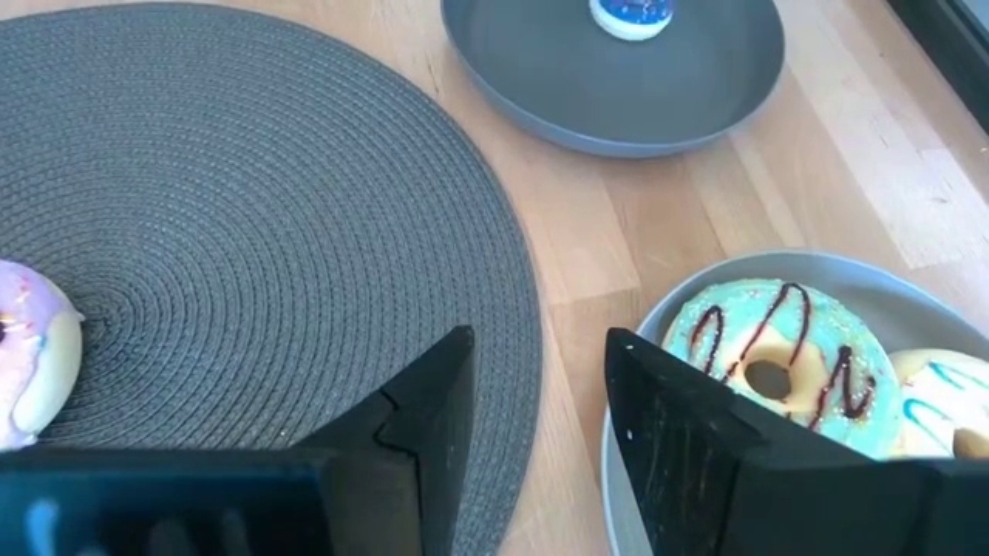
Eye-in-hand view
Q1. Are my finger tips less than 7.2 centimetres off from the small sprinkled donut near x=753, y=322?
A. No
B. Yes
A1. A. No

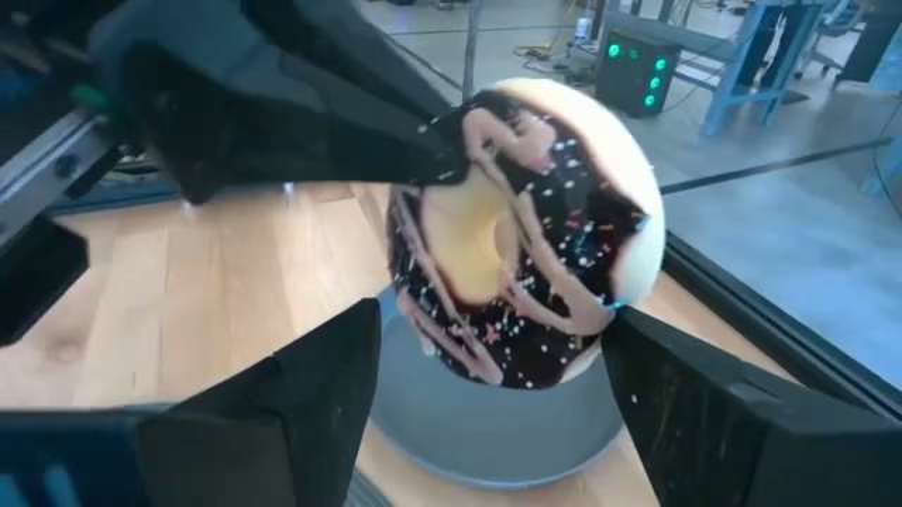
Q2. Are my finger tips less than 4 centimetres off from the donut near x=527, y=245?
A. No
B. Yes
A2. B. Yes

